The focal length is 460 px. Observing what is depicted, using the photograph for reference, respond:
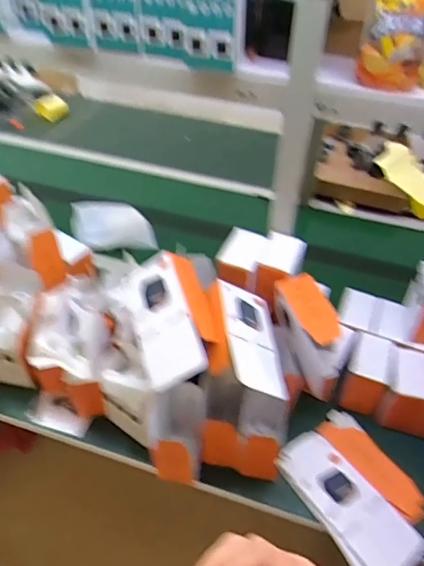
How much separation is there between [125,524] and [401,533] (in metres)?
0.950

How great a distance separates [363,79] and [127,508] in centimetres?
130.3

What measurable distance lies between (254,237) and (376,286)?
1.381ft

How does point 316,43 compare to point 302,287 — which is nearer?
point 316,43

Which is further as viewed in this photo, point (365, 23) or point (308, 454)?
point (308, 454)

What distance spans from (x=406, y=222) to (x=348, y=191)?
17.5 centimetres

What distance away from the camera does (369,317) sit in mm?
866

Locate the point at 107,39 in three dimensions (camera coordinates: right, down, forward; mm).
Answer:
(-175, -410, 764)

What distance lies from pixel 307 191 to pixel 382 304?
1.796ft

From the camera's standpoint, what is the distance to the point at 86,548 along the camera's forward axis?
4.581 feet

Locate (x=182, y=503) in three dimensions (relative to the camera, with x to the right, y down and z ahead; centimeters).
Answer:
(-8.5, 63.8, 135.5)

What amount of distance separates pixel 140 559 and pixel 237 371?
1.036 m

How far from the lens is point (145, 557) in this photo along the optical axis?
1.369m

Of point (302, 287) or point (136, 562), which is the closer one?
point (302, 287)

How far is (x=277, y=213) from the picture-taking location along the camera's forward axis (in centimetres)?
83.8

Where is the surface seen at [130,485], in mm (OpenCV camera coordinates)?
(-241, 603, 1402)

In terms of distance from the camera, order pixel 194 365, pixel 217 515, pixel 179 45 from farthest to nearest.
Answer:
1. pixel 217 515
2. pixel 179 45
3. pixel 194 365

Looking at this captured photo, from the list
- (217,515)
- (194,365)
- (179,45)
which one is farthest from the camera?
(217,515)

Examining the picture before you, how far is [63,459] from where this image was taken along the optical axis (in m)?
1.437

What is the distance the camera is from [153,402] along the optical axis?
25.84 inches

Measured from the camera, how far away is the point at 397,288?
3.478 feet

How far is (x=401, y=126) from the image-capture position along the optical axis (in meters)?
0.695

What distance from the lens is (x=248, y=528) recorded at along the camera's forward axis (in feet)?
4.037
